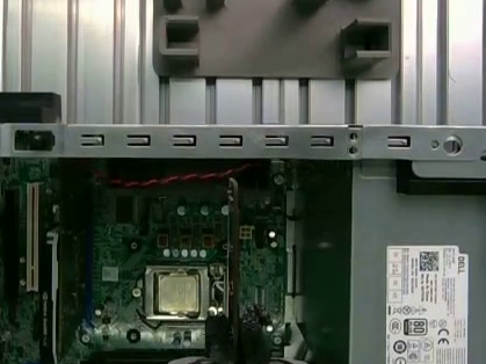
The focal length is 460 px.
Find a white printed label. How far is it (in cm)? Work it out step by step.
Position in the image: (426, 314)
Endpoints: (386, 320), (468, 320)
Apparent span = 468 − 386 = 82 px
True span ≈ 4.2 cm
Depth = focal length × true span ÷ apparent span = 460 × 4.2 ÷ 82 = 23.6 cm
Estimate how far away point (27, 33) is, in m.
0.39
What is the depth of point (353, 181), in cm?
23.6
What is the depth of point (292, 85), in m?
0.39
